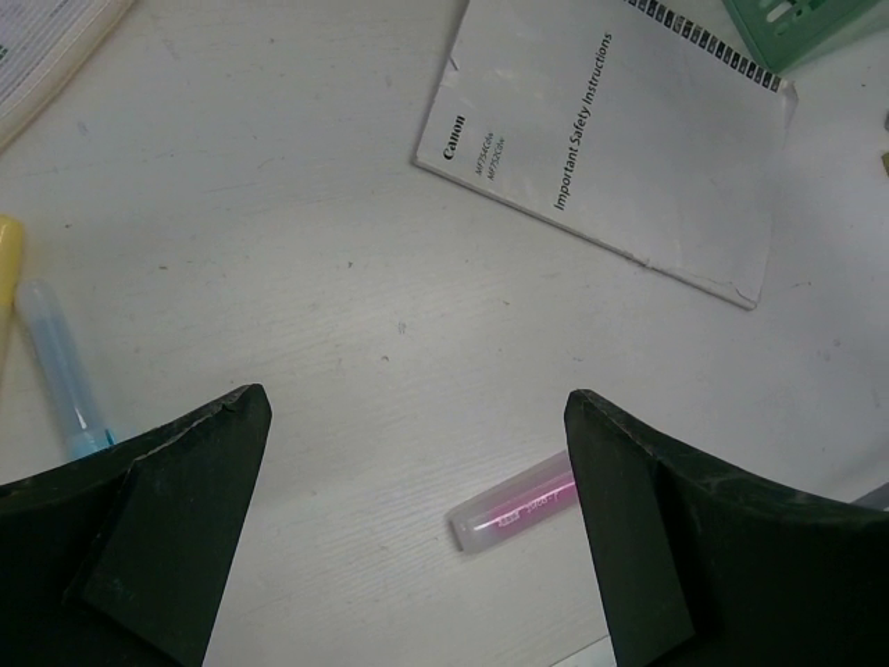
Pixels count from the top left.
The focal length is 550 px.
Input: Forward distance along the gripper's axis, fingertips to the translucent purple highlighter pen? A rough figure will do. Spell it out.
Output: four centimetres
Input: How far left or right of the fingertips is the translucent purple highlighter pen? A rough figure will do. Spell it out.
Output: right: six centimetres
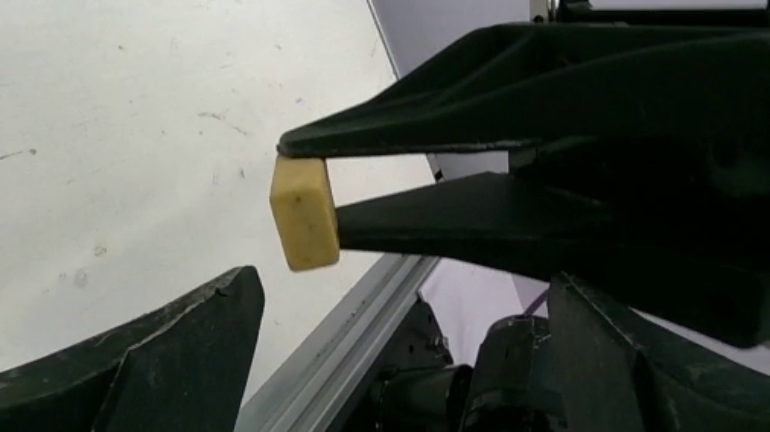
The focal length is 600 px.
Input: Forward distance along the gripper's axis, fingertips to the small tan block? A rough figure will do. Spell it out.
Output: one centimetre
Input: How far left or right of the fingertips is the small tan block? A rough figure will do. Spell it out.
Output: left: two centimetres
